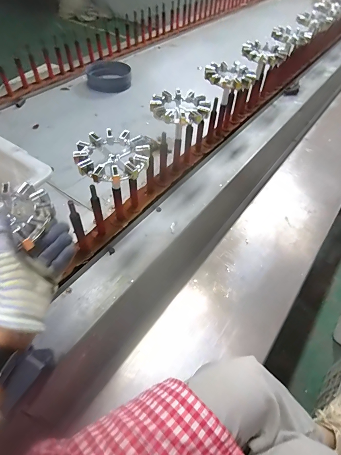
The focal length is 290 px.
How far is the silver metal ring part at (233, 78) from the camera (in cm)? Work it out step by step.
Endpoints: (204, 72), (256, 79)
True size ≈ 13.3 cm
Size in the image = √((256 − 204)² + (79 − 72)²) = 52 px
Distance = focal length × true size / size in the image = 290 × 13.3 / 52 = 74.2 cm
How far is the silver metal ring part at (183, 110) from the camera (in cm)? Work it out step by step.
Endpoints: (149, 104), (210, 109)
True size ≈ 13.1 cm
Size in the image = √((210 − 149)² + (109 − 104)²) = 61 px
Distance = focal length × true size / size in the image = 290 × 13.1 / 61 = 62.3 cm
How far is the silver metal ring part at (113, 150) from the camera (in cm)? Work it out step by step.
Endpoints: (72, 155), (149, 155)
True size ≈ 13.6 cm
Size in the image = 149 − 72 = 77 px
Distance = focal length × true size / size in the image = 290 × 13.6 / 77 = 51.2 cm
